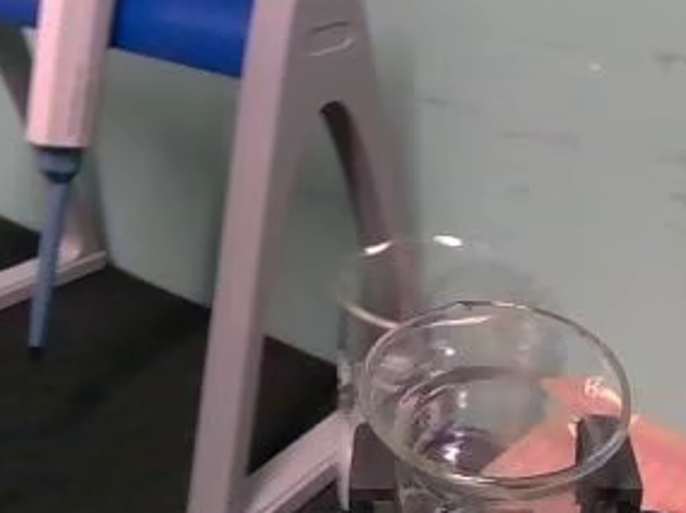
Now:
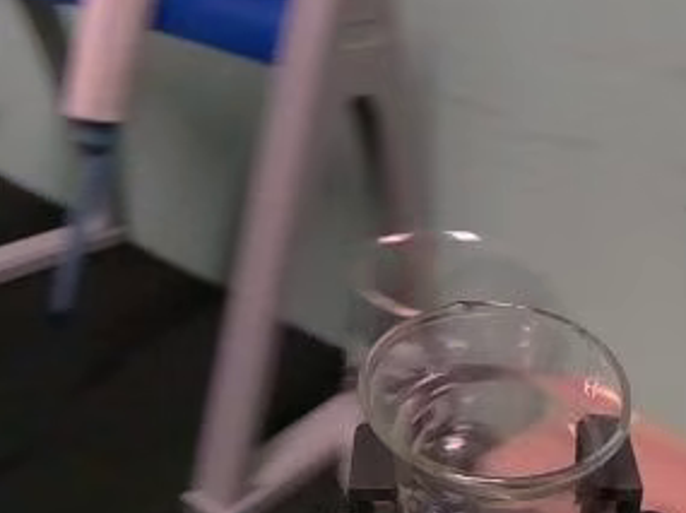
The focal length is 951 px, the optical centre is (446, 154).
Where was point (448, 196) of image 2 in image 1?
[430, 201]
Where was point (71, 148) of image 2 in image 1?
[40, 175]
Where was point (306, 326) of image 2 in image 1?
[297, 342]
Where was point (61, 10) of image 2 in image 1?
[26, 34]
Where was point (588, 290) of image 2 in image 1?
[582, 289]
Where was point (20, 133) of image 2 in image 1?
out of view
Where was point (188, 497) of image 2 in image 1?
out of view
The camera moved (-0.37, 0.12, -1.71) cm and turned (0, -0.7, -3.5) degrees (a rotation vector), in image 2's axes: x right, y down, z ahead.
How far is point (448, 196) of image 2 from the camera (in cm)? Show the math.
In image 1: (430, 201)
Lens distortion: small
With the camera's turn undone = (430, 201) rotated by (0, 0.7, 3.5) degrees = (439, 200)
Disparity in x = 439 - 448 = -9 px, too small to triangulate
Depth ≈ 51.2 cm
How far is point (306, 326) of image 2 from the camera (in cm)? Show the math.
In image 1: (297, 342)
Lens distortion: small
With the camera's turn undone = (297, 342) rotated by (0, 0.7, 3.5) degrees = (298, 333)
Disparity in x = 298 - 306 = -8 px, too small to triangulate
Depth ≈ 60.1 cm
